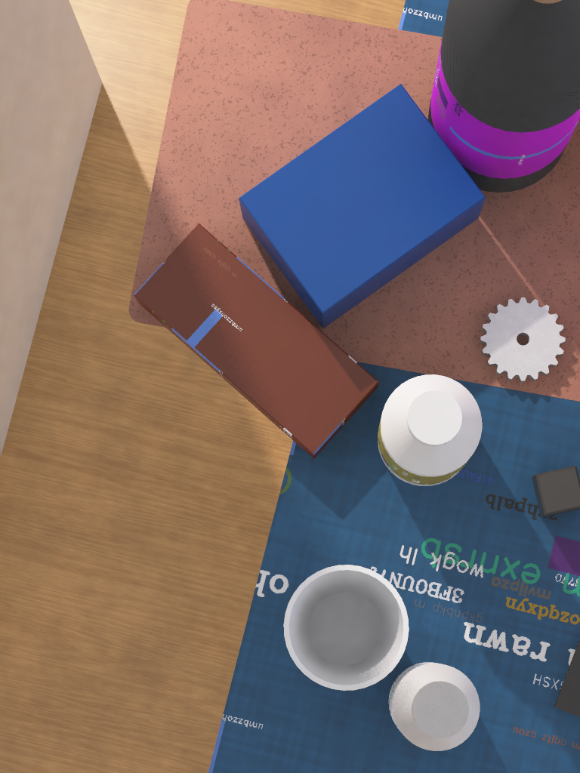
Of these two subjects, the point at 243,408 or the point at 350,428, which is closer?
the point at 350,428

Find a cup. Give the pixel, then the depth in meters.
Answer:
(346, 627), 1.273 meters

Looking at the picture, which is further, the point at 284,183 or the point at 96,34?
the point at 96,34

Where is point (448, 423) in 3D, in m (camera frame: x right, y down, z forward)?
(0.087, 0.020, 1.165)

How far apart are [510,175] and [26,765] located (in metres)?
0.958

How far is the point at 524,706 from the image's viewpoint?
1269mm

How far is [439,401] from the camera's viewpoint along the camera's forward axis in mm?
1166

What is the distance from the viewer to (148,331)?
6.701 feet

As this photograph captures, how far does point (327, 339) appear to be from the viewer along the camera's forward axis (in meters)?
1.269

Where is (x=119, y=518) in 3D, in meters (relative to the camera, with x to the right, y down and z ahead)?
(-0.162, 0.126, 2.021)

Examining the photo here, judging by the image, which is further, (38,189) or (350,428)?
(38,189)

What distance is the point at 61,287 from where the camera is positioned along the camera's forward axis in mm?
2049

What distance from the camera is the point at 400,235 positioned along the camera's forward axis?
1.241 metres

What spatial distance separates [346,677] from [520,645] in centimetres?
12.0

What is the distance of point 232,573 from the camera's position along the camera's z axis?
2013 mm

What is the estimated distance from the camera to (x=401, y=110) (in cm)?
125.0

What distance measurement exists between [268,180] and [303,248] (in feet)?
0.149

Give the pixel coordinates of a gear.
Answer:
(518, 354)

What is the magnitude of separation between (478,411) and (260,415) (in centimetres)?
84.0
